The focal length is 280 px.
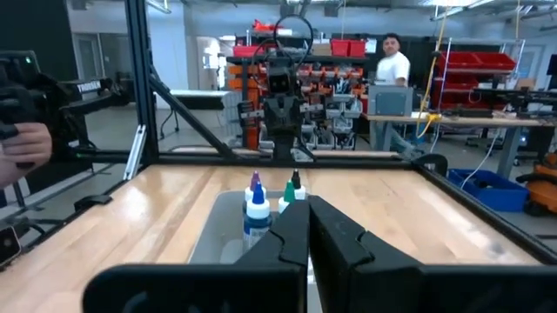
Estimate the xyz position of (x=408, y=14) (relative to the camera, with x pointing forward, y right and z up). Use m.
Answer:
(4.251, 1.949, 2.183)

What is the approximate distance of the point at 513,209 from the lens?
2.306 meters

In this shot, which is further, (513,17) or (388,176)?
(513,17)

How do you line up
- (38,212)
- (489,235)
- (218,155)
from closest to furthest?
1. (489,235)
2. (218,155)
3. (38,212)

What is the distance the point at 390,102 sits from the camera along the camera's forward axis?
2.243m

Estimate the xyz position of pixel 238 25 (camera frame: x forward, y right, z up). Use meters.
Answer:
(4.503, -0.677, 2.121)

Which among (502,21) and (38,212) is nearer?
(38,212)

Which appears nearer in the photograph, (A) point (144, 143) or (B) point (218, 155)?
(A) point (144, 143)

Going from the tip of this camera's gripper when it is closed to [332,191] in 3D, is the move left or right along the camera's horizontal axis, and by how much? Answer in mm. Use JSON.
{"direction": "right", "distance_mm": 105}

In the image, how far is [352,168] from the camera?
30.27 inches

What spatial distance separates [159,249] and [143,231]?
0.065 m

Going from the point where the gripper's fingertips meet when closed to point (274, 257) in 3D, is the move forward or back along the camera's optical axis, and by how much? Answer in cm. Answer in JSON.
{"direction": "back", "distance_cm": 4.8}

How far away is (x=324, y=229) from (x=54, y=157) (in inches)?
36.18

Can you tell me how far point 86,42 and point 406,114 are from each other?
4.585 m

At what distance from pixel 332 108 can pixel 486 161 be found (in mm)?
2217

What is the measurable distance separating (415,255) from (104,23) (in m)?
5.184

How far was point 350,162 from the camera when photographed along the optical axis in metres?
0.774

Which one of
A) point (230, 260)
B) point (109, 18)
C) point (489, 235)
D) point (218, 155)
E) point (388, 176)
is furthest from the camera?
point (109, 18)

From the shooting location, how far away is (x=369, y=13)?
4267mm

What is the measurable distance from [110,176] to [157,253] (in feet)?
9.747

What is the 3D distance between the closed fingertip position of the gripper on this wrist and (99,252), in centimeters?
40.7

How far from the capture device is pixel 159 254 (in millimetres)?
396

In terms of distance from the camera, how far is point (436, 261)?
0.394 metres

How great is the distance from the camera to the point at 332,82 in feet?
7.411

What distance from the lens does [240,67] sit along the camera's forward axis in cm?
263.5

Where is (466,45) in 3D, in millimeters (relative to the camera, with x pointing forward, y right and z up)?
(4283, 2861, 1722)

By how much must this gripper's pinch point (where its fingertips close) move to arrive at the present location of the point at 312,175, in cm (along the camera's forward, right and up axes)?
(60.5, 7.2, -2.5)
